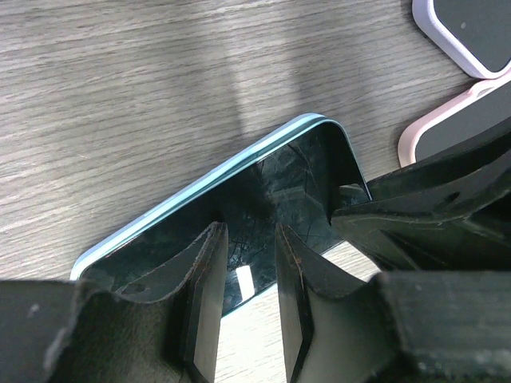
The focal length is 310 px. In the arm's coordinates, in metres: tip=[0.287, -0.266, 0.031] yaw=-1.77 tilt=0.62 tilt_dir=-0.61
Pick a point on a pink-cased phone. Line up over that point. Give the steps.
Pink-cased phone: at (409, 140)
Spot straight below the gripper: (244, 224)
Gap right in the picture ≈ 0.095 m
Gap up in the picture ≈ 0.039 m
Picture right, in the arm's axes = (cos(yaw), sin(yaw)) = (cos(-1.77), sin(-1.77)) = (-0.198, -0.980)
Picture up, in the arm's axes = (-sin(yaw), cos(yaw)) = (0.980, -0.198)
Move = gap right × picture right + gap up × picture up = 0.095 × (-0.198, -0.980) + 0.039 × (0.980, -0.198) = (0.019, -0.101) m
New position = tip + move = (0.287, -0.266) + (0.019, -0.101) = (0.306, -0.367) m
Distance to move = √(0.019² + (-0.101)²) = 0.103 m
Lined up before moving (within 0.02 m)? 0.103 ≥ 0.02, so no
